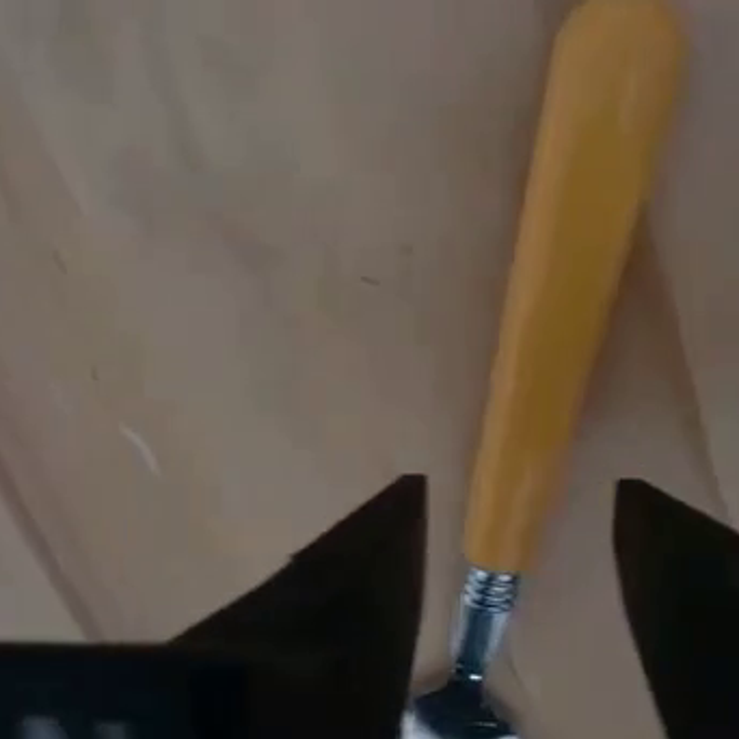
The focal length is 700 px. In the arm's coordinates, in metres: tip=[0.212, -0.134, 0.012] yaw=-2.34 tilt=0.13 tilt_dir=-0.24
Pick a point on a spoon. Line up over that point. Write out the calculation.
Spoon: pixel (543, 400)
Where the gripper would land: (532, 480)
Gap right in the picture ≈ 0.001 m
Gap up in the picture ≈ 0.015 m
Picture right, in the arm's axes = (cos(yaw), sin(yaw)) = (cos(-2.34), sin(-2.34)) = (-0.696, -0.718)
Picture up, in the arm's axes = (-sin(yaw), cos(yaw)) = (0.718, -0.696)
Move = gap right × picture right + gap up × picture up = 0.001 × (-0.696, -0.718) + 0.015 × (0.718, -0.696) = (0.010, -0.011) m
Goal = tip + move = (0.212, -0.134) + (0.010, -0.011) = (0.222, -0.145) m
Distance to move = √(0.010² + (-0.011)²) = 0.015 m
Lined up to begin with (within 0.02 m)? 0.015 < 0.02, so yes
